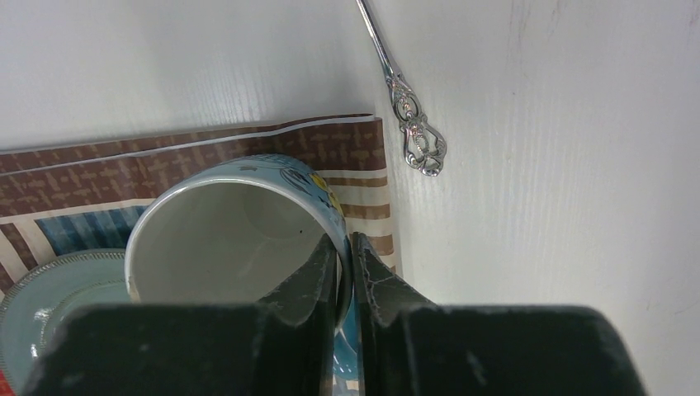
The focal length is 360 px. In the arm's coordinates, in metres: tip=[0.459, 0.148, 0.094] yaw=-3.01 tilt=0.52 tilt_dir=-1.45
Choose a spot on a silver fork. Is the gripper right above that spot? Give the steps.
Silver fork: at (423, 140)
Spot straight below the gripper: (345, 184)
Offset right in the image: about 0.048 m
Offset up in the image: about 0.025 m
Image right, in the arm's axes = (cos(yaw), sin(yaw)) = (cos(-3.01), sin(-3.01)) = (-0.991, -0.131)
Image up, in the arm's axes = (-sin(yaw), cos(yaw)) = (0.131, -0.991)
Move = offset right * image right + offset up * image up = 0.048 * (-0.991, -0.131) + 0.025 * (0.131, -0.991) = (-0.044, -0.031) m
Target = tip + move = (0.459, 0.148) + (-0.044, -0.031) = (0.415, 0.117) m
Length of the move = sqrt((-0.044)^2 + (-0.031)^2) = 0.054 m
Lined up (within 0.02 m)? 0.054 >= 0.02, so no
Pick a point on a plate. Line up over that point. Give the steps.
Plate: at (78, 280)
Spot straight below the gripper: (345, 184)
Offset right in the image: about -0.178 m
Offset up in the image: about -0.065 m
Image right, in the arm's axes = (cos(yaw), sin(yaw)) = (cos(-3.01), sin(-3.01)) = (-0.991, -0.131)
Image up, in the arm's axes = (-sin(yaw), cos(yaw)) = (0.131, -0.991)
Move = offset right * image right + offset up * image up = -0.178 * (-0.991, -0.131) + (-0.065) * (0.131, -0.991) = (0.168, 0.088) m
Target = tip + move = (0.459, 0.148) + (0.168, 0.088) = (0.627, 0.236) m
Length of the move = sqrt(0.168^2 + 0.088^2) = 0.190 m
Lined up already (within 0.02 m)? 0.190 >= 0.02, so no
